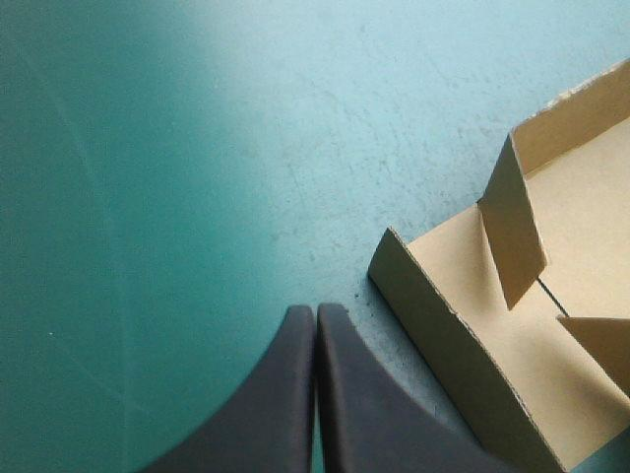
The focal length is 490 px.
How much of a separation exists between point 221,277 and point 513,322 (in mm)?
209

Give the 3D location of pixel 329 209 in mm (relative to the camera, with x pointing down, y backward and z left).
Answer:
(-2, -379, -14)

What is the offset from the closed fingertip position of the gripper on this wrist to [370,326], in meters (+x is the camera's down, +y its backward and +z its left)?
(0.050, -0.226, -0.041)

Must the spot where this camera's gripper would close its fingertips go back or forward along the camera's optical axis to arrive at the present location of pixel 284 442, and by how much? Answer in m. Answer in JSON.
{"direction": "back", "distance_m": 0.056}

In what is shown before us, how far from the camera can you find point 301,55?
1.423 feet

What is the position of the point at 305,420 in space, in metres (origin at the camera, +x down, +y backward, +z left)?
(0.031, -0.073, 0.001)

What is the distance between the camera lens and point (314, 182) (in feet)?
1.270

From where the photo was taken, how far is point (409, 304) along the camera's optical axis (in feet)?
1.043

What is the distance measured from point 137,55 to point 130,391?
0.918 feet

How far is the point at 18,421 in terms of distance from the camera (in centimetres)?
32.1

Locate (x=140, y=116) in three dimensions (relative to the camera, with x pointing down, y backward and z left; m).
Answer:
(-0.080, -0.408, 0.142)

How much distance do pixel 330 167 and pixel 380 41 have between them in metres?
0.135

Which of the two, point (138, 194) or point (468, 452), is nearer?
point (468, 452)

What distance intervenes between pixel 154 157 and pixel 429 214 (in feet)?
0.735

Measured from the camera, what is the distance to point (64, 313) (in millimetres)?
347

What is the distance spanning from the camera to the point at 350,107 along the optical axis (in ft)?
1.356

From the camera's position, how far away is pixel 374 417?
71 millimetres

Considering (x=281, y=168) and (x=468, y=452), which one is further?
(x=281, y=168)

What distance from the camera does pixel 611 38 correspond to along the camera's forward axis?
1.461ft

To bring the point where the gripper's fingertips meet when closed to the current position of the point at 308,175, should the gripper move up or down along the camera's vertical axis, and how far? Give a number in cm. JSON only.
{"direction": "up", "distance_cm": 6.1}

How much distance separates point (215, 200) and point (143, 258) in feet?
0.224

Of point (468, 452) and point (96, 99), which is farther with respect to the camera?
point (96, 99)

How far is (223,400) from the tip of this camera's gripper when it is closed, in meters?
0.236

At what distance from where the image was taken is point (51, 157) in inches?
15.48

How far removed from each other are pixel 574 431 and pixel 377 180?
0.216 meters
